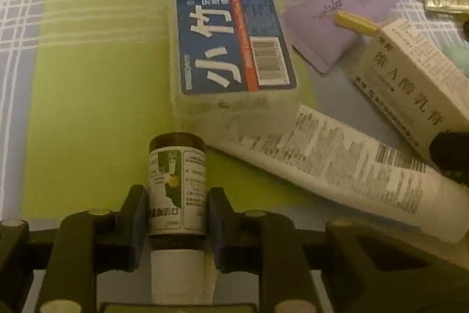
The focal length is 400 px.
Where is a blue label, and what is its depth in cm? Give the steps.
Location: (232, 47)
Opposite edges: (178, 37), (281, 32)
Size in pixels = √((281 - 178)² + (37 - 32)²) = 103 px
Real size ≈ 4.8 cm
Distance from the camera = focal length × real size / size in pixels = 400 × 4.8 / 103 = 18.6 cm
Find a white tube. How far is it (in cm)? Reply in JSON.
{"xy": [324, 156], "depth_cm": 17.5}
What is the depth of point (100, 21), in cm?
22.5
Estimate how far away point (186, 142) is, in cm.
15.8
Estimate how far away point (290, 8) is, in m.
0.230
